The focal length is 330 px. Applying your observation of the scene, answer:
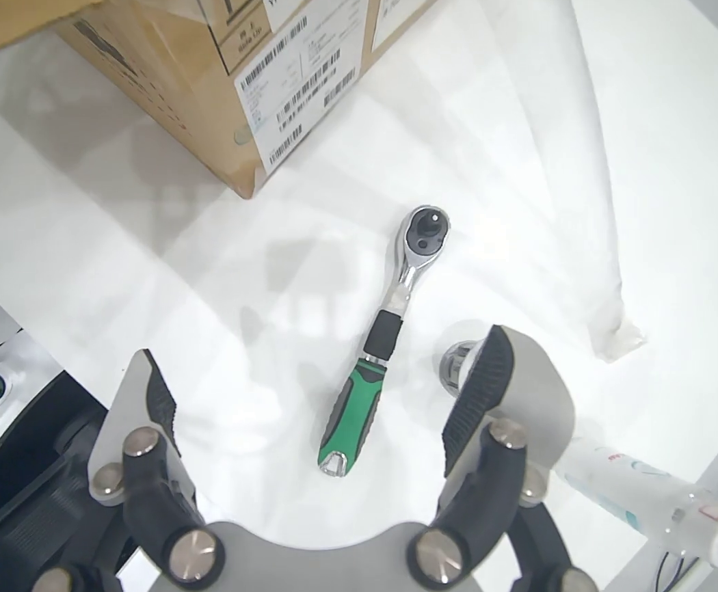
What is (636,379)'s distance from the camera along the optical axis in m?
0.267

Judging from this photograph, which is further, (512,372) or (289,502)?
(289,502)

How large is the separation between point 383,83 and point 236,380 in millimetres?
260

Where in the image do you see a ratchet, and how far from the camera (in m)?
(383,346), 0.237 m

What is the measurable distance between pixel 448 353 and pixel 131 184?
0.915 ft

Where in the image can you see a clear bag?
(589, 159)

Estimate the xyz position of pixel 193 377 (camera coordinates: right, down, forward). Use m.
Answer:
(-0.128, 0.065, 0.241)

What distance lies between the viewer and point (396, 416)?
0.252 meters

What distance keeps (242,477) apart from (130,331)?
14.3cm

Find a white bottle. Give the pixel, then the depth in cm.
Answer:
(630, 486), 19.4 cm

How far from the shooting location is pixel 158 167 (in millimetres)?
250

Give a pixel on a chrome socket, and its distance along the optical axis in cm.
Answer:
(454, 366), 24.0 cm

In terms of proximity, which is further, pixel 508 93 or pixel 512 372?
pixel 508 93

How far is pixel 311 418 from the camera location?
24.7 centimetres

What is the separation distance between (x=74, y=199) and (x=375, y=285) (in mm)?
248

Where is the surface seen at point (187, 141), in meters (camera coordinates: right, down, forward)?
(-0.117, -0.103, 0.219)

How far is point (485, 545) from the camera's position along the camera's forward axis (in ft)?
0.205

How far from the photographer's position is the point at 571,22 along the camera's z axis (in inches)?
11.01

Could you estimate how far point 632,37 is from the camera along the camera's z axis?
282mm

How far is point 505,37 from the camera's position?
275 millimetres

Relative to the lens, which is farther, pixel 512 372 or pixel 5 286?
pixel 5 286
